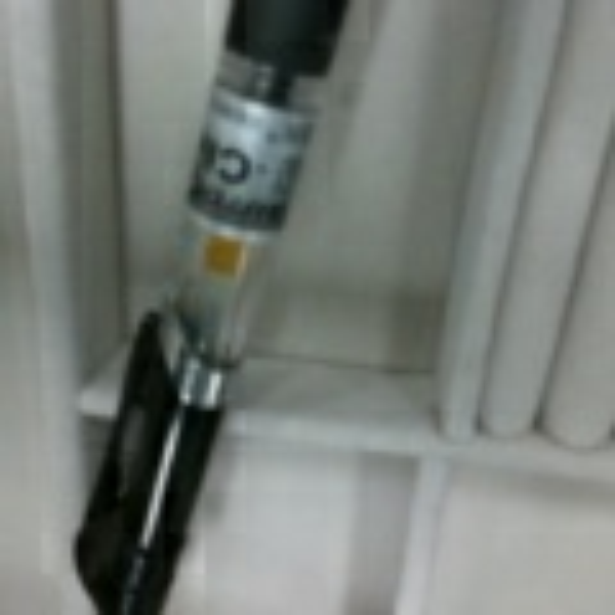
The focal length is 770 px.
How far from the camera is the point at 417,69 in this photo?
10.5 centimetres

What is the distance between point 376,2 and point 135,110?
0.037 meters

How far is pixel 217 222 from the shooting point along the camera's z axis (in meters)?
0.087

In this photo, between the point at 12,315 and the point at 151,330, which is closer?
the point at 151,330

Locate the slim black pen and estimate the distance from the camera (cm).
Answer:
(207, 345), 9.5 cm

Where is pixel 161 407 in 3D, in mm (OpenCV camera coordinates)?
(-22, 10, 101)

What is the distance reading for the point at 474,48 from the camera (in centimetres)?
10.3

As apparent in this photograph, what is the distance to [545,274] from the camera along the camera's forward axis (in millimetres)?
100

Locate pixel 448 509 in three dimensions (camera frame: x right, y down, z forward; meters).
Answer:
(0.021, 0.032, 0.138)

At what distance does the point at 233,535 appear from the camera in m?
0.144

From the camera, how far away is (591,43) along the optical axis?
0.285ft

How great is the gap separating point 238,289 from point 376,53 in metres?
0.039

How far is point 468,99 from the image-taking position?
0.106 m

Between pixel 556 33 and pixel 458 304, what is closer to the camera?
pixel 556 33

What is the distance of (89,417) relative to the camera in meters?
0.117

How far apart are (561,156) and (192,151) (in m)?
0.052

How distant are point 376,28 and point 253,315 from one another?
42 millimetres
